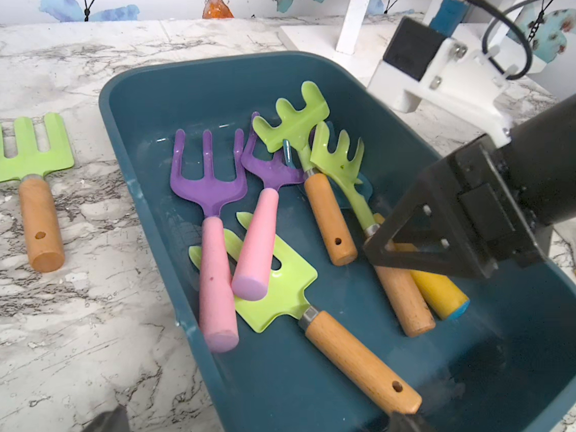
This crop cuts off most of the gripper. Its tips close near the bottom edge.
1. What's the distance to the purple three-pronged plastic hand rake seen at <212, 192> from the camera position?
307 millimeters
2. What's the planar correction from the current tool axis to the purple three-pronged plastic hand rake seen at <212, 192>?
39 millimeters left, 22 millimeters down
